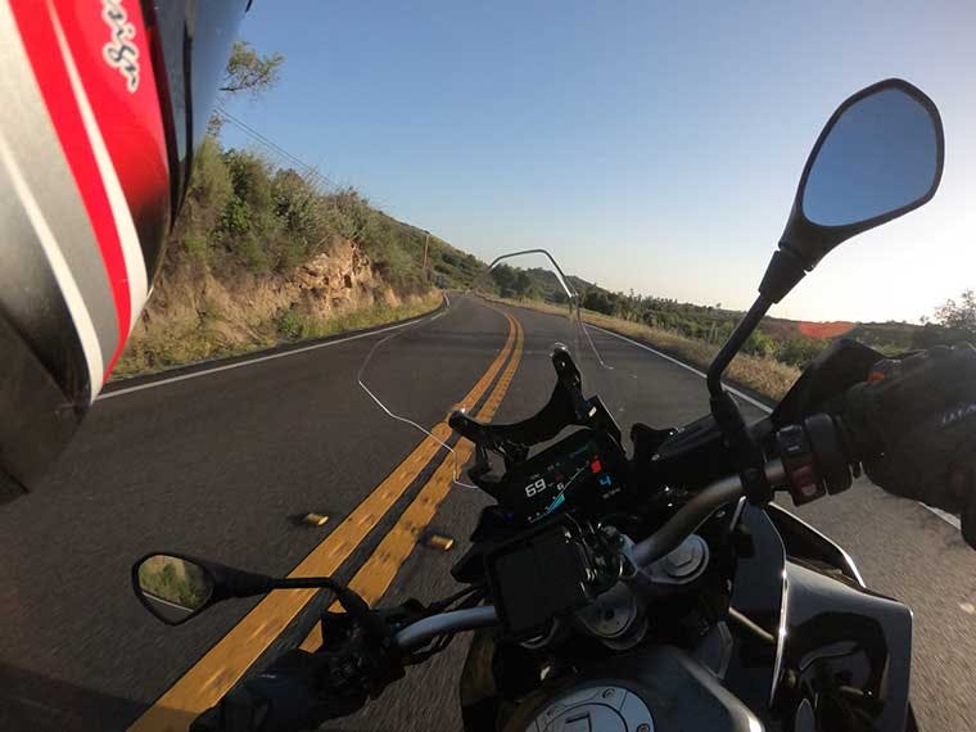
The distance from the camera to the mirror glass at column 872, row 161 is 68 cm.
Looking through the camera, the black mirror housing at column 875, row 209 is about 65 cm away.
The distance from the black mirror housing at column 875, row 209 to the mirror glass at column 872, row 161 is 7 cm.
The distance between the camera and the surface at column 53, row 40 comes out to 71 cm.
